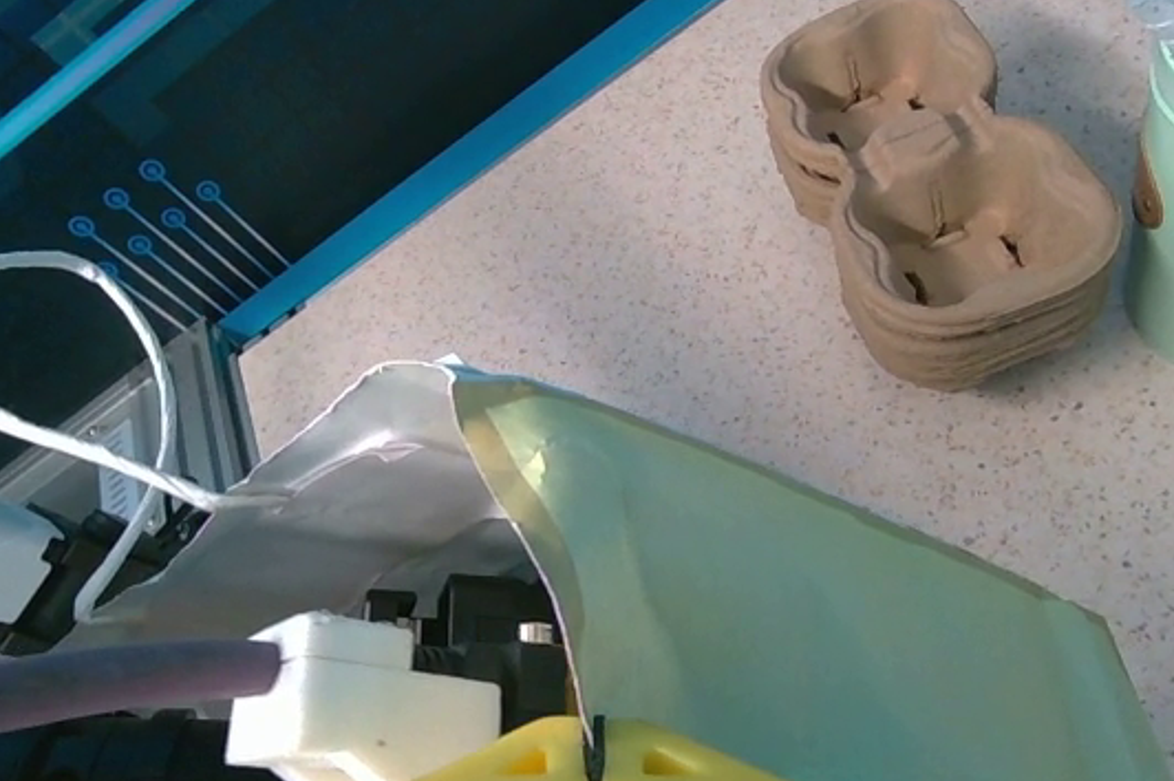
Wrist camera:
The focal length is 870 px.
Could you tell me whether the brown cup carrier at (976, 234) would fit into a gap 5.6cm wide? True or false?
False
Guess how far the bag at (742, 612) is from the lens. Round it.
12cm
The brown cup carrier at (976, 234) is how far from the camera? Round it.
41cm
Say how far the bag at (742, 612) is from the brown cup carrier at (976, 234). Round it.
36cm
